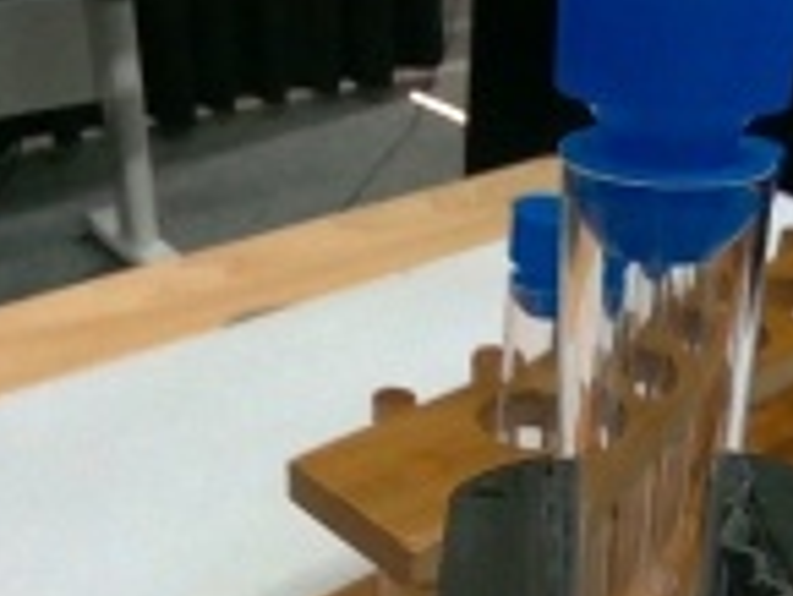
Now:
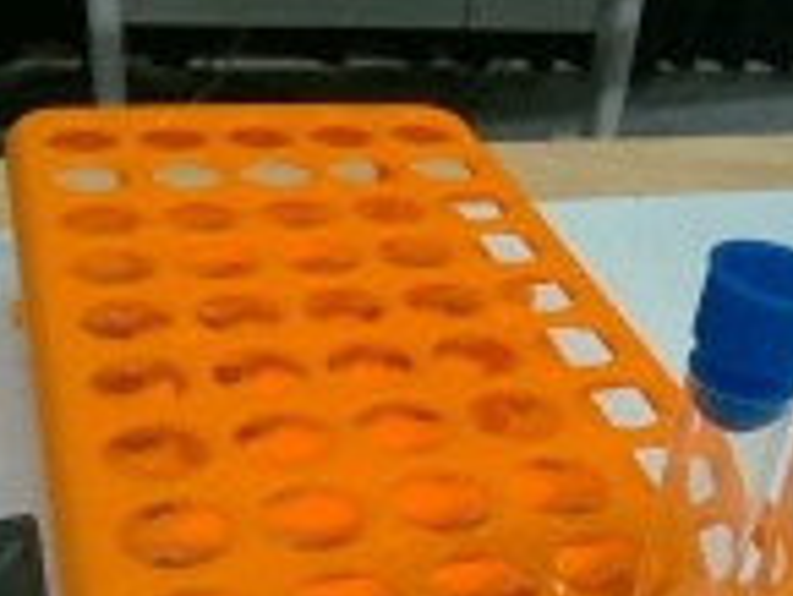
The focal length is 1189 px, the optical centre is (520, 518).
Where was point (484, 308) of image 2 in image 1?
out of view
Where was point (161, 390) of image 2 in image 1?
out of view
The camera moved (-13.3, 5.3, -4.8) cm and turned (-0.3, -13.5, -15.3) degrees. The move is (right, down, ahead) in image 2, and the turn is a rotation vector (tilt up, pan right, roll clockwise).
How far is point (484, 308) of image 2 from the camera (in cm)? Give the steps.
Same point in image 1: out of view, so can't triangulate
Depth by eye ≈ 26.3 cm
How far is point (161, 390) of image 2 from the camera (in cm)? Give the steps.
Same point in image 1: out of view, so can't triangulate
Depth by eye ≈ 22.9 cm
